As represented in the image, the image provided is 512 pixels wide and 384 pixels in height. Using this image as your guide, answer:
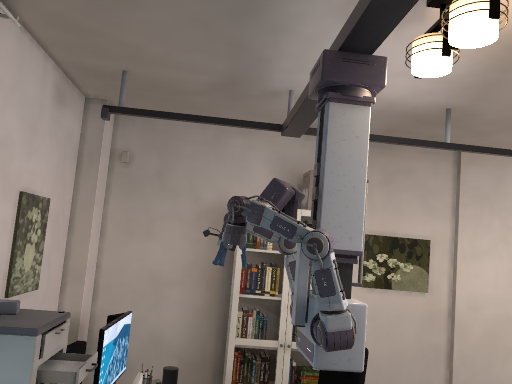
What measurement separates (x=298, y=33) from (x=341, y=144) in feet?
2.50

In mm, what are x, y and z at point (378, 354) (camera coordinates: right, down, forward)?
(959, 1273, 3681)

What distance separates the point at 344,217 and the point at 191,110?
2212 mm

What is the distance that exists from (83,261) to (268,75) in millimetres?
1824

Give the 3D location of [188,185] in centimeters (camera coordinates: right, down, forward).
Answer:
(-52.8, -5.1, 367.3)

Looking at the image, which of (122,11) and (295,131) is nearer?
(122,11)

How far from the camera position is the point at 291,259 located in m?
1.81

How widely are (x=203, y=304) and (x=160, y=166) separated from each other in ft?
3.66

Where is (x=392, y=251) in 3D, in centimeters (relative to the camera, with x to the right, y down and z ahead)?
(109.1, 47.6, 375.6)

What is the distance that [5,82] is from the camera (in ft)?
7.03

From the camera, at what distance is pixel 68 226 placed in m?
3.29

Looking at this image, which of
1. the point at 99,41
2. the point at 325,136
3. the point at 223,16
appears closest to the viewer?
the point at 325,136

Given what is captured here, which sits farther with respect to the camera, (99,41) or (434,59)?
(99,41)

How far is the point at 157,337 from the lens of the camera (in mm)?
3534

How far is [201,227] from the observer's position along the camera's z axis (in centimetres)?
365.0

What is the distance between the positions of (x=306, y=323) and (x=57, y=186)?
2067mm

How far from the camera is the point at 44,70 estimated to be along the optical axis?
2.59 m

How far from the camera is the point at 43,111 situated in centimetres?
263.2

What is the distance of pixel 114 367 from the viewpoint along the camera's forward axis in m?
2.67

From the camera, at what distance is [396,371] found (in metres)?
3.68

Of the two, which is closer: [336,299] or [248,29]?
[336,299]

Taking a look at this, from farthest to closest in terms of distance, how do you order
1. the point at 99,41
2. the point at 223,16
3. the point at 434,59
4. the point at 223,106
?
the point at 223,106, the point at 99,41, the point at 223,16, the point at 434,59

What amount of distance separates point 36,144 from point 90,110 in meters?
0.88
